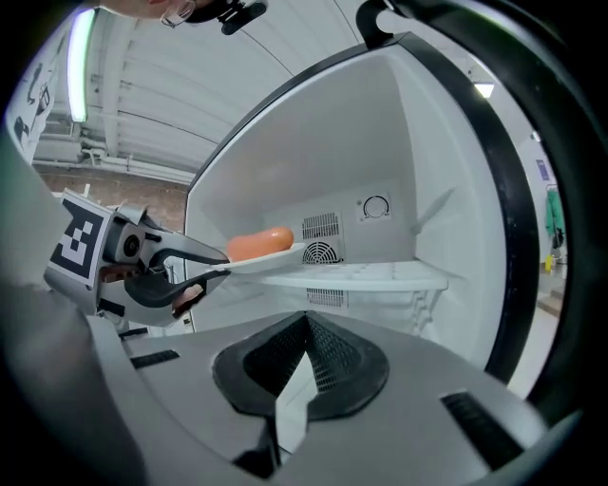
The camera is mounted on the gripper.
The extra depth of the spot at pixel 322,216 over the spot at pixel 242,156 is 5 in.
The extra depth of the spot at pixel 239,202 over the spot at pixel 314,124 is 7 in.
The extra depth of the spot at pixel 293,195 over the spot at pixel 266,140 is 6 in.
As the crow flies, the spot at pixel 239,202 to the spot at pixel 242,156 is 6 in.
The camera is separated from the spot at pixel 324,190 by 10 in.
A string stretched from the spot at pixel 322,216 to the spot at pixel 266,140 would measure 7 in.
